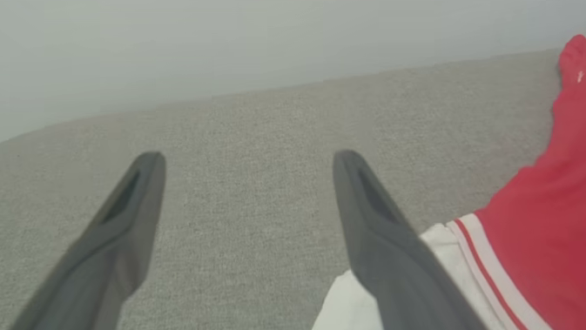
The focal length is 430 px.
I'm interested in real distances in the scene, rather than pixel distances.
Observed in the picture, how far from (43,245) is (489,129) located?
345 mm

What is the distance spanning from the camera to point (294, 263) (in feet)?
0.856

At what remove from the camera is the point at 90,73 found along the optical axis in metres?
0.575

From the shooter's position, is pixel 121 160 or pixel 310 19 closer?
pixel 121 160

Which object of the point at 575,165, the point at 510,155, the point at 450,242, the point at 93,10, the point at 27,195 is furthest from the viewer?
the point at 93,10

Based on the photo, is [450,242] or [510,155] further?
[510,155]

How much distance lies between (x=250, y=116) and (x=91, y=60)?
30.3cm

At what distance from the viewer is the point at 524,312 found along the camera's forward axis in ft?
0.741

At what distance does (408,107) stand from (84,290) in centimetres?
34.8

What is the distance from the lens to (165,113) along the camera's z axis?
0.430 m

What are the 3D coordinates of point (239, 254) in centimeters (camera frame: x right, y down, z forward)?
(-3.5, 5.6, 27.0)

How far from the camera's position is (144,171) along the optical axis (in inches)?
3.66

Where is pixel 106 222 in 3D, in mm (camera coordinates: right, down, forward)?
(-36, 11, 80)

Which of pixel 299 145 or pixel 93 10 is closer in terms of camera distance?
pixel 299 145

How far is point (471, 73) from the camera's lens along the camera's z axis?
16.76 inches

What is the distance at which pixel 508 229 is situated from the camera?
25.0cm

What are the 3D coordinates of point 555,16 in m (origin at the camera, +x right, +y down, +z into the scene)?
(0.362, -0.205, 0.594)

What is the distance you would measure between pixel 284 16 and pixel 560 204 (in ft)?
1.318

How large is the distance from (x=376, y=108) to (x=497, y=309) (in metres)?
0.205

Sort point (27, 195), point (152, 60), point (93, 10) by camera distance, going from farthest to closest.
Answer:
1. point (152, 60)
2. point (93, 10)
3. point (27, 195)

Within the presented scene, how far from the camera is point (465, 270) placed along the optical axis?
24.5 cm

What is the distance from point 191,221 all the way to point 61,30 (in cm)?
39.7

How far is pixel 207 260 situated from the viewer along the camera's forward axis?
0.882ft
